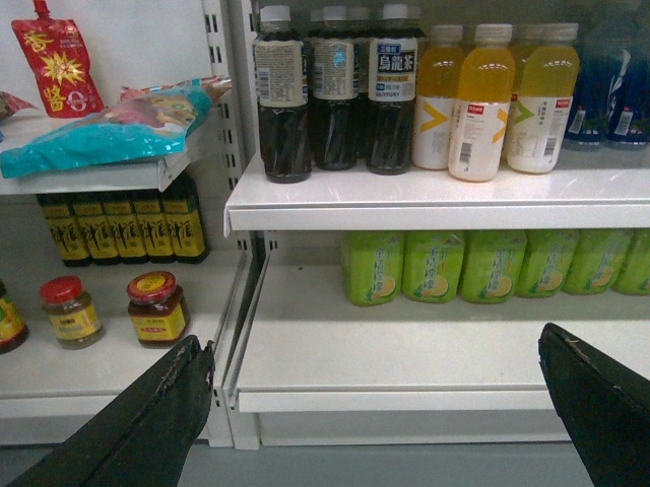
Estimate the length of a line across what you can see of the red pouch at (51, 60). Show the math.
Physical size: about 9.6 cm
Edge pixels: (32, 69), (86, 47)
Apparent size = sqrt((86 - 32)^2 + (69 - 47)^2) = 58 px
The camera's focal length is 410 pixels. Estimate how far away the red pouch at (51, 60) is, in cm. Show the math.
Depth = focal length * physical size / apparent size = 410 * 9.6 / 58 = 67.9 cm
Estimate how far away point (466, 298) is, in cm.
74.4
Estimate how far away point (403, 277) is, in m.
0.738
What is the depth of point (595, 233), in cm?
69.3
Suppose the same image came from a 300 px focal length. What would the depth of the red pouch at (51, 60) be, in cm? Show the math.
Depth = focal length * physical size / apparent size = 300 * 9.6 / 58 = 49.7 cm
